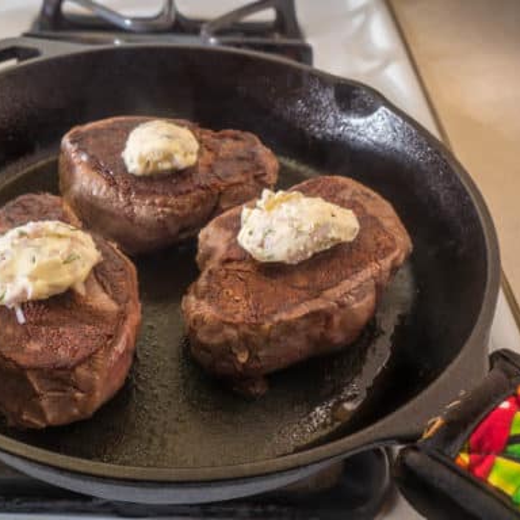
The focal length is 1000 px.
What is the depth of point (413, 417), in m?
0.35
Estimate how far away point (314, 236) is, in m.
0.42
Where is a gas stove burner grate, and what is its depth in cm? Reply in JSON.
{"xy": [2, 488], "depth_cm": 39.5}
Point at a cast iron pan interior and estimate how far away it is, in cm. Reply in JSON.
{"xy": [161, 382], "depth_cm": 42.6}
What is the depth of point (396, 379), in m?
0.43
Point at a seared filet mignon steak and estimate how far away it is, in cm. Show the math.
Location: (50, 331)
Edges: (45, 425), (50, 195)
Apparent size = √((50 - 45)² + (425 - 195)²) = 230 px
Actual size ≈ 9.2 cm
Distance from the camera = focal length · actual size / apparent size = 1000 · 9.2 / 230 = 40.0 cm
